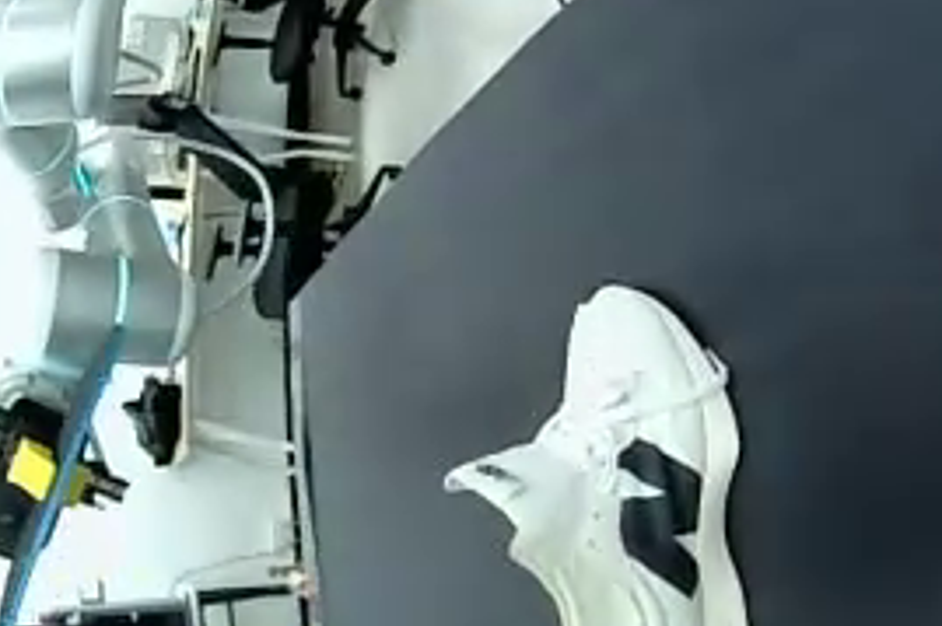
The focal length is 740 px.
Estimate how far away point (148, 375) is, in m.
3.053
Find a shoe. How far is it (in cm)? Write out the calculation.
Position in the image: (614, 501)
Edge pixels: (519, 562), (738, 459)
Size in pixels = √((738 - 519)² + (562 - 459)²) = 242 px
True size ≈ 15.1 cm
Depth = focal length × true size / size in pixels = 740 × 15.1 / 242 = 46.2 cm
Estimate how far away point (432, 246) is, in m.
0.819
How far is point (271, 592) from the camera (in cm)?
323.3
